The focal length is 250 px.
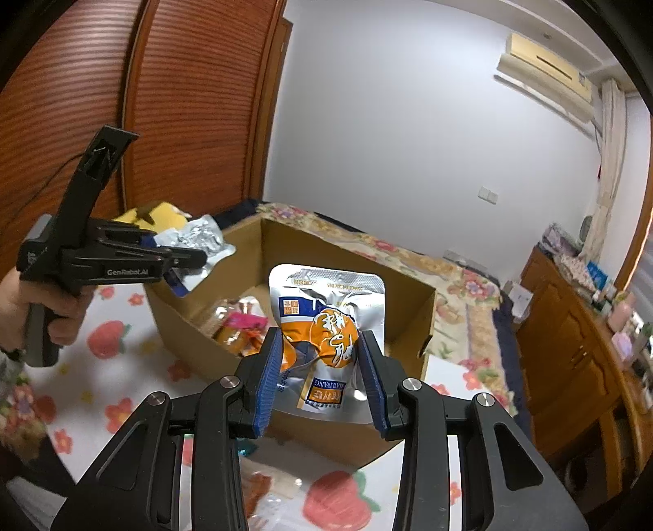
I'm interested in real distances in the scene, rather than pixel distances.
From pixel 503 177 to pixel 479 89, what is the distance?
0.726m

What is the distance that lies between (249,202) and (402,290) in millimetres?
1169

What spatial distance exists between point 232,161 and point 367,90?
1.326 meters

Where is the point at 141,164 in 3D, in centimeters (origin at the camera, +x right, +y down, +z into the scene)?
(-62.0, -36.9, 65.5)

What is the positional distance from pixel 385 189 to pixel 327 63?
1243 millimetres

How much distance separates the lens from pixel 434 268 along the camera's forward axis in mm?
1214

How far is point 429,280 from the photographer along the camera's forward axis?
1.143 meters

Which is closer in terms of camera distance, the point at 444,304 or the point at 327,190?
the point at 444,304

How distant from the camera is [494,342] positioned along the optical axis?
82.8cm

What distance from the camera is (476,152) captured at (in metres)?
1.502

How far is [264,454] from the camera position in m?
0.216

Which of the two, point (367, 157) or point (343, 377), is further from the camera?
point (367, 157)

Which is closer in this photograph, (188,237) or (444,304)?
(188,237)

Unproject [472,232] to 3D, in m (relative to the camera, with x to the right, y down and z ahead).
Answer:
(1.268, -0.316, 1.799)

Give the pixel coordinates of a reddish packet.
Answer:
(256, 490)

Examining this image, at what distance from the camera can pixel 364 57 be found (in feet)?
4.832

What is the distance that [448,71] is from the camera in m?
1.281

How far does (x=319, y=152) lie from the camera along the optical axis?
80.38 inches
